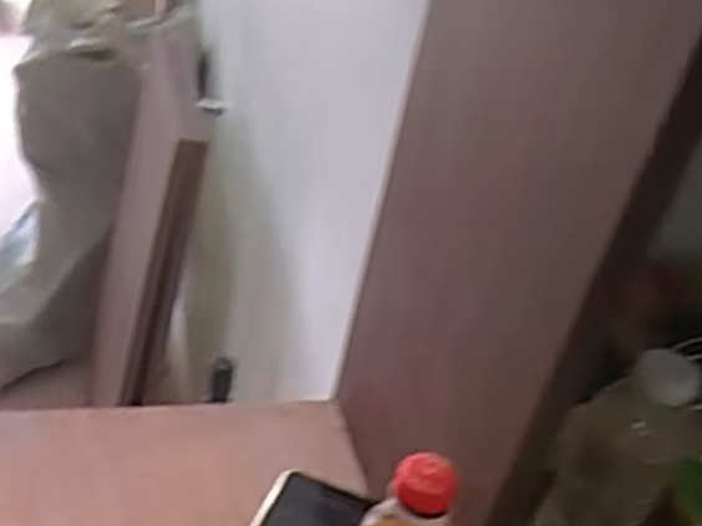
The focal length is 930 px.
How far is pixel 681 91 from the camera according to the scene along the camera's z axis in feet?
1.235

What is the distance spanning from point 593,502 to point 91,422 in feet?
1.209

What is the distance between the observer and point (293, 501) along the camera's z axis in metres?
0.670

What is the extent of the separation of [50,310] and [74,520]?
1126 mm

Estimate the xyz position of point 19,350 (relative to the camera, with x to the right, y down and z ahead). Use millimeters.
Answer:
(-626, 165, 1695)

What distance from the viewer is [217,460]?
700mm

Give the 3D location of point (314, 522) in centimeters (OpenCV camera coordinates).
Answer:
(-2.7, 18.2, 65.2)

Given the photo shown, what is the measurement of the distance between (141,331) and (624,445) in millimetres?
1275

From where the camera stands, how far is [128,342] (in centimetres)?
169.3

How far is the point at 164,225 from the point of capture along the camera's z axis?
159.0 centimetres

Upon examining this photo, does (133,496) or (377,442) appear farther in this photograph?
(377,442)

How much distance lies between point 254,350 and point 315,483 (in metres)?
1.004

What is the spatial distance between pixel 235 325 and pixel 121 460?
0.981 m

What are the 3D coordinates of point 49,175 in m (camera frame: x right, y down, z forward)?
(-0.570, -0.165, 1.707)

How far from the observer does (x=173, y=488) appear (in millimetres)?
672

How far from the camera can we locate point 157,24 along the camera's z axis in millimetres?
1574

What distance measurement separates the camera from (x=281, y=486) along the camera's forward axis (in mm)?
681

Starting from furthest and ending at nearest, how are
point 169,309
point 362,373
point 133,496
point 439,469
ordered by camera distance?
point 169,309, point 362,373, point 133,496, point 439,469

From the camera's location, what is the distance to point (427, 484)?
471 millimetres

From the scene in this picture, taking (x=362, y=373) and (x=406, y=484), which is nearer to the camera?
(x=406, y=484)

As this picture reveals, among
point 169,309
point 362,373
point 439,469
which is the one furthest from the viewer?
point 169,309

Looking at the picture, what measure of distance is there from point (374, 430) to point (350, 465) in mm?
33

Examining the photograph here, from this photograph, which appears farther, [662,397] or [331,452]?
[331,452]
